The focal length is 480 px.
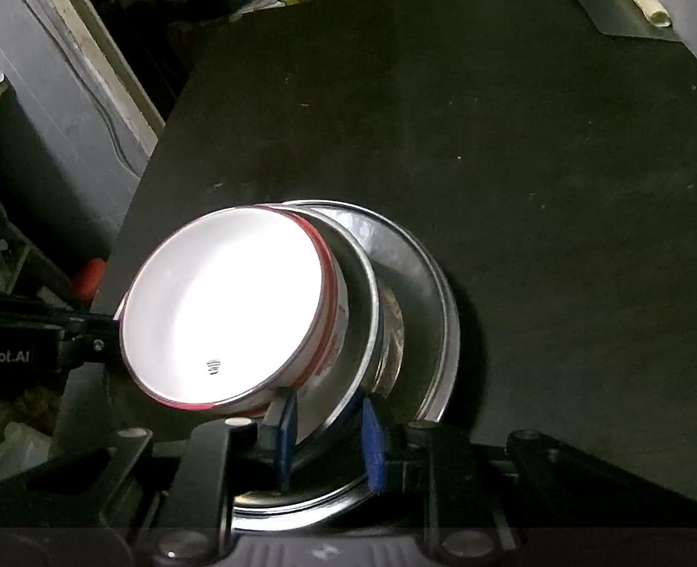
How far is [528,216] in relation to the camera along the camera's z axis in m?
0.254

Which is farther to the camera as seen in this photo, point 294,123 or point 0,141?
point 0,141

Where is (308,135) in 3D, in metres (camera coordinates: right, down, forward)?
(-0.029, -0.108, 0.344)

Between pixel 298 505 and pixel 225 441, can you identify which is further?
pixel 298 505

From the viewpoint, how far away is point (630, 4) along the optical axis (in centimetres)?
34.3

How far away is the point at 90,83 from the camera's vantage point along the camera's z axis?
0.817 metres

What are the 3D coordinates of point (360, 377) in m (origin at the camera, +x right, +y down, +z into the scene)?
(0.004, 0.029, 0.151)

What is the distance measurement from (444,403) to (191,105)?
14.88 inches

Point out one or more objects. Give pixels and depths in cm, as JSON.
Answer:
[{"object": "steel bowl", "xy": [360, 314], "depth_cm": 16.0}, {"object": "cleaver", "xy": [610, 0], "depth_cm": 35.2}, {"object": "steel plate", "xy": [435, 328], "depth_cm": 18.8}]

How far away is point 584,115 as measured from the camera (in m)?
0.285

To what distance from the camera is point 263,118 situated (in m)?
0.373

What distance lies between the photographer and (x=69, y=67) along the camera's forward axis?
776 millimetres

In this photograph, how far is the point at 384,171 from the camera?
302 millimetres

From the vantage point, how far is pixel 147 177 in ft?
1.230

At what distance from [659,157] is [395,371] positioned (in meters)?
0.222

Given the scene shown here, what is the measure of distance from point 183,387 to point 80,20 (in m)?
0.888

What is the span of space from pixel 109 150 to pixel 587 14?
3.183 feet

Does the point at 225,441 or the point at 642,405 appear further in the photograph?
the point at 642,405
